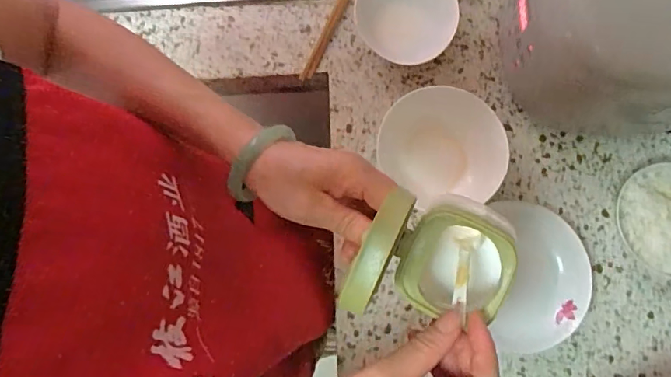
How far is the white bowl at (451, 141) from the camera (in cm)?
58.4
